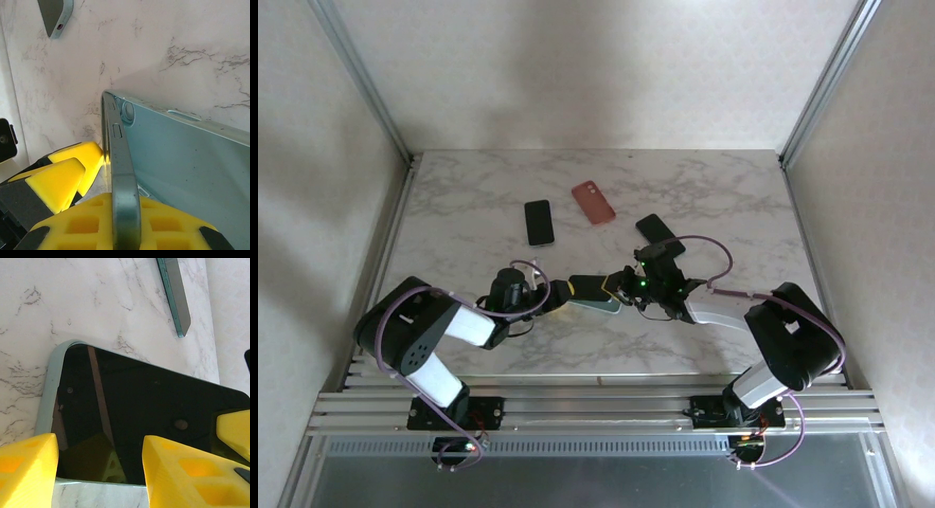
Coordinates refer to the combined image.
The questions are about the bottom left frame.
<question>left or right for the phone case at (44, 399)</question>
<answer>The phone case at (44, 399)? left.</answer>
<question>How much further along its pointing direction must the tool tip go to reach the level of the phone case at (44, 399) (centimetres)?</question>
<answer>About 1.6 centimetres, forward only.</answer>
